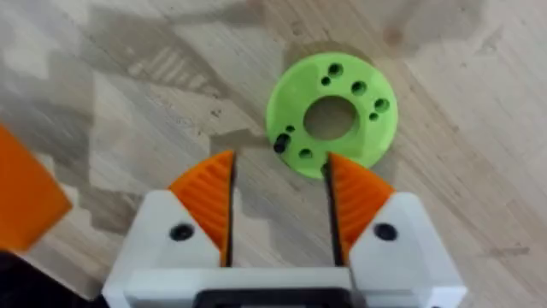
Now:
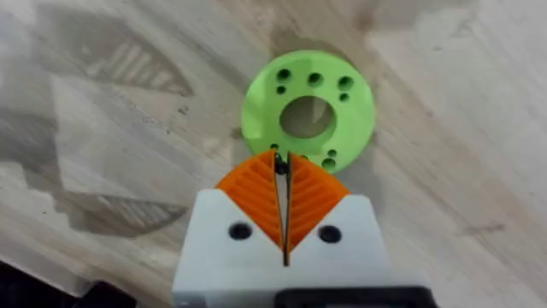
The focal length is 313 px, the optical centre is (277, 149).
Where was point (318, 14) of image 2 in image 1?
[351, 26]
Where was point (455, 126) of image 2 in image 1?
[480, 141]
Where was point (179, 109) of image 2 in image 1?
[212, 111]
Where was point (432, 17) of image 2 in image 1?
[460, 34]
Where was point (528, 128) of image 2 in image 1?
out of view
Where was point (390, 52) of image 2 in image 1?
[418, 66]
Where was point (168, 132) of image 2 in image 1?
[199, 133]
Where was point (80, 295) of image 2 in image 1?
[91, 297]
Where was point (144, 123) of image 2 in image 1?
[177, 123]
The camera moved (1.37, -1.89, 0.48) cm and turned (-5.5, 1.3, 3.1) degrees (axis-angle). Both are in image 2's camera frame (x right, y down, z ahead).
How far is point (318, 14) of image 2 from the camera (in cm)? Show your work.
Match in image 1: (351, 26)
Lens distortion: small
Without the rotation = (351, 26) rotated by (5.5, -1.3, -3.1) degrees = (339, -13)
Shift in y = -13 - 14 = -27 px
Pixels from centre = -13 - 149 = -162 px
Depth = (focal length * move down - pixels from centre * move ahead) / shift = (313 * (-1.89) - (-162) * 0.48) / (-27) = (-591.57 - (-77.76)) / (-27) = -513.81 / (-27) = 19.0 cm
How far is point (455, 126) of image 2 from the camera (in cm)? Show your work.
Match in image 1: (480, 141)
Lens distortion: small
Without the rotation = (480, 141) rotated by (5.5, -1.3, -3.1) degrees = (470, 100)
Shift in y = 100 - 126 = -26 px
Pixels from centre = 100 - 149 = -49 px
Depth = (focal length * move down - pixels from centre * move ahead) / shift = (313 * (-1.89) - (-49) * 0.48) / (-26) = (-591.57 - (-23.52)) / (-26) = -568.05 / (-26) = 21.8 cm
